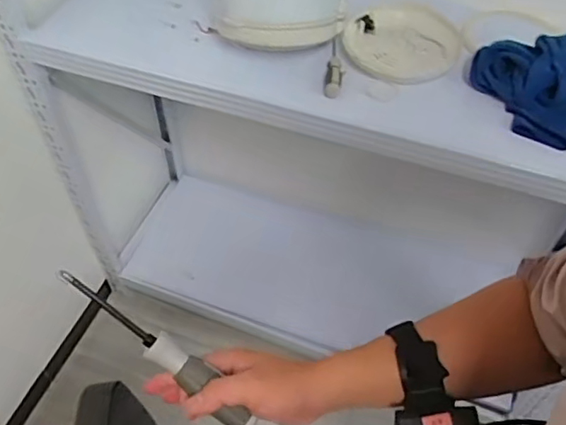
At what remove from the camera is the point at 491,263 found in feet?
6.890

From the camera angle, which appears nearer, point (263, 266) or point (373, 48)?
point (373, 48)

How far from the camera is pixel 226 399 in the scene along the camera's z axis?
1.581 feet

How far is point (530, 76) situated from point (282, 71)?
42.2 centimetres

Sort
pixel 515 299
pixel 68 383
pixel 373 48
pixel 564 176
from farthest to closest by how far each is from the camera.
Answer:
pixel 68 383
pixel 564 176
pixel 373 48
pixel 515 299

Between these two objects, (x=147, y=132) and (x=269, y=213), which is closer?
(x=147, y=132)

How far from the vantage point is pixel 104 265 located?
5.559ft

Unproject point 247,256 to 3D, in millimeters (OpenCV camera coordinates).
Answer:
(-126, 160, 2079)

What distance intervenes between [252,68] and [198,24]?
145mm

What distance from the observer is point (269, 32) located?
90.2 centimetres

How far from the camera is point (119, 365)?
1.803 m

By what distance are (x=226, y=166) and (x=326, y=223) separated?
0.404 m

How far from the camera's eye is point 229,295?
2.100 m

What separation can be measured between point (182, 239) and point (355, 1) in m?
1.083

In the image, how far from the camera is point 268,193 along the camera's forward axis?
1.987 metres

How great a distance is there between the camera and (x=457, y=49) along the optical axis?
1.020 metres

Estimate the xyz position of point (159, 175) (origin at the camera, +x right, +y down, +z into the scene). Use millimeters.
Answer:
(-403, -122, 1875)

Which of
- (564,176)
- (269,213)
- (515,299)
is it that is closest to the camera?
(515,299)

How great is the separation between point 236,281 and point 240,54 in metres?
1.206

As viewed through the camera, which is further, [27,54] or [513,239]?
[513,239]

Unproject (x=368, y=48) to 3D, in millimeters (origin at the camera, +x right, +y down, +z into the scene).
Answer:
(154, -293, 999)

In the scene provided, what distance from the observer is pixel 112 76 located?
3.351 ft

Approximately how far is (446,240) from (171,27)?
1.340 m
